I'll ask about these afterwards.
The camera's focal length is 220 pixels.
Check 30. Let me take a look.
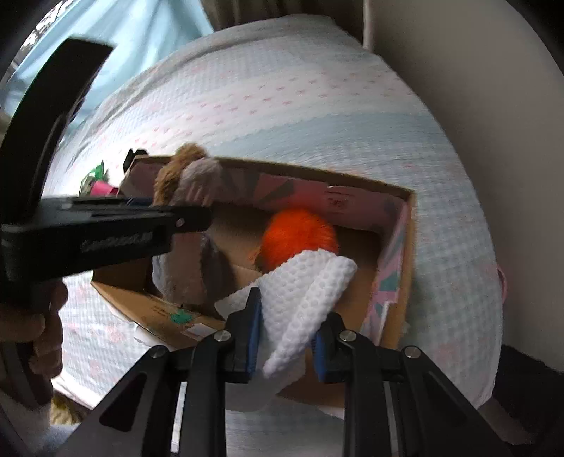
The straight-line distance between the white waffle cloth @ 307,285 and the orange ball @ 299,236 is 8.4cm.
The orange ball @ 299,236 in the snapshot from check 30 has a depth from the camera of 19.2cm.
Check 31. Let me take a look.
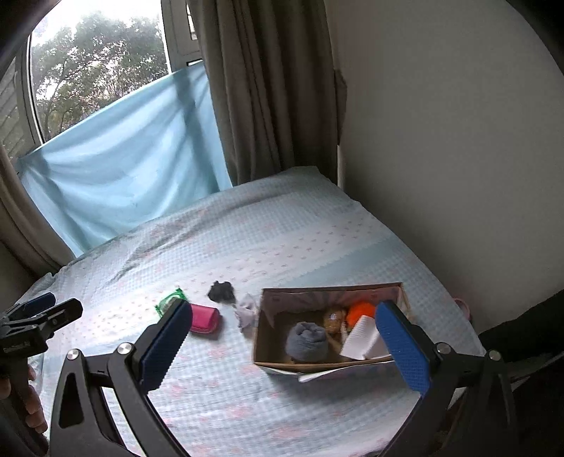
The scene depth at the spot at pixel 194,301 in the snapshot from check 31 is 54.9cm.
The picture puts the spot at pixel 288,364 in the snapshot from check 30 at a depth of 8.9cm.
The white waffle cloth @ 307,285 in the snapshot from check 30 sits 11.2cm from the camera.
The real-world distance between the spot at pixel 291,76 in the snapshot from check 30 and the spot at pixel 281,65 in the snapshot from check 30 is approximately 5.8cm.
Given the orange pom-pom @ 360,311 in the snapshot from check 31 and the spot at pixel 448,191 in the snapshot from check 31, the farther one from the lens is the spot at pixel 448,191 in the snapshot from check 31.
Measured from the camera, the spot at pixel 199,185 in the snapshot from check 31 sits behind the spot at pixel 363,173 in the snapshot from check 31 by 16.0cm.
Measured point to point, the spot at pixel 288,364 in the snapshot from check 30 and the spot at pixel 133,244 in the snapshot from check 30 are 9.6cm apart.
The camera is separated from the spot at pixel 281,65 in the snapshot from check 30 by 34.9cm.
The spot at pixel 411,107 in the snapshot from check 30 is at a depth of 28.0cm.
